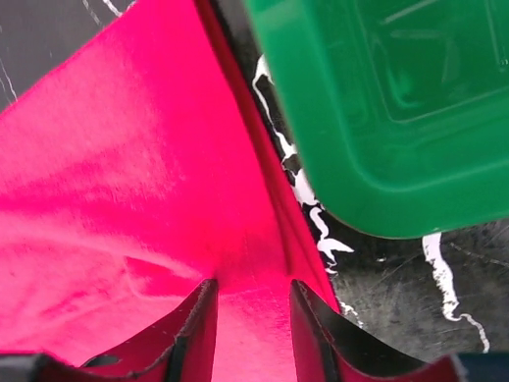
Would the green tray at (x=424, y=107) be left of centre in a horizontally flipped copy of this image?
yes

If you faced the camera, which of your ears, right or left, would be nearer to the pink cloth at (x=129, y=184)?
right

